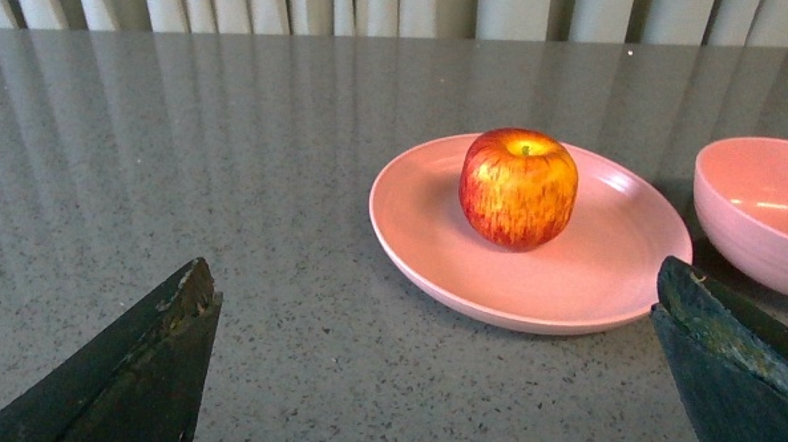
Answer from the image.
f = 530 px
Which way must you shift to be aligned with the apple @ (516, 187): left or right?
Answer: Right.
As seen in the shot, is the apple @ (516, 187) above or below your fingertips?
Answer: Above.
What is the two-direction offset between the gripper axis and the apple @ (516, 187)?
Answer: Right: 7.0 cm, down: 9.8 cm.
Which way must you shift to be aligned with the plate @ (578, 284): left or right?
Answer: Right.
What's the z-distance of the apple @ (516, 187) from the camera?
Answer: 30.1 cm.
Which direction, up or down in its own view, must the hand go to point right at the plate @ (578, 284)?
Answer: Down.
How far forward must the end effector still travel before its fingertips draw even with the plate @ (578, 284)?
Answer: 15.2 cm.
